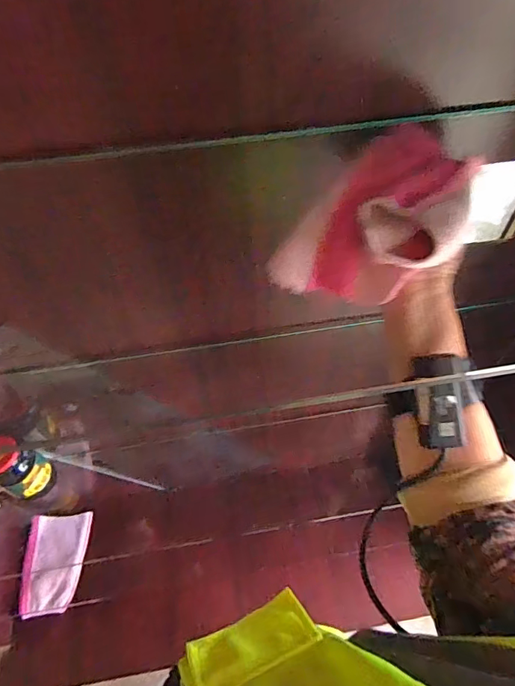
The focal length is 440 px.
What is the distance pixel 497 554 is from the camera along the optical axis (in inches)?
11.43

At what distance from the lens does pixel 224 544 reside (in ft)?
3.971

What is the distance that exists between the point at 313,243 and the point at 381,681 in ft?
1.044

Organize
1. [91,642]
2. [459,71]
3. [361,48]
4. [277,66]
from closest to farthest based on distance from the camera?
[459,71] → [361,48] → [277,66] → [91,642]

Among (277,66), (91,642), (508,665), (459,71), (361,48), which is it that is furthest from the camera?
(91,642)

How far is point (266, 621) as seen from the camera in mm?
297

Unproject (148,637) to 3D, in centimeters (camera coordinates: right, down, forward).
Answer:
(-26.8, 72.6, 114.8)

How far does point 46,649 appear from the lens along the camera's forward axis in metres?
1.144

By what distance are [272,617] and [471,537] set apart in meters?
0.149

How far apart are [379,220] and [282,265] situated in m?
0.098

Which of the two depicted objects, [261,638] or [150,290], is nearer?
[261,638]

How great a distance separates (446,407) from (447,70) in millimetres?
718

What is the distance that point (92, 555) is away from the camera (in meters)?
1.229

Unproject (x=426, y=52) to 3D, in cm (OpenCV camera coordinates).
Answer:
(30.3, -52.2, 76.1)

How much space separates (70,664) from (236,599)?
424 mm

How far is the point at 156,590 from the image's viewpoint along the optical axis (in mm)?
1181

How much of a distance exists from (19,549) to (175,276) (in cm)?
83.7

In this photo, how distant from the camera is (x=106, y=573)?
47.51 inches

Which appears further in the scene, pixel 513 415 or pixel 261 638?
pixel 513 415

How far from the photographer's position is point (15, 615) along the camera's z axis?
3.825 ft

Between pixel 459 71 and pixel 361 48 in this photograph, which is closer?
pixel 459 71

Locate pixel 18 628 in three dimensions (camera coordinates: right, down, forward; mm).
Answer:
(-590, 704, 1153)

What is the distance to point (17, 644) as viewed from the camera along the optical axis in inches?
44.89
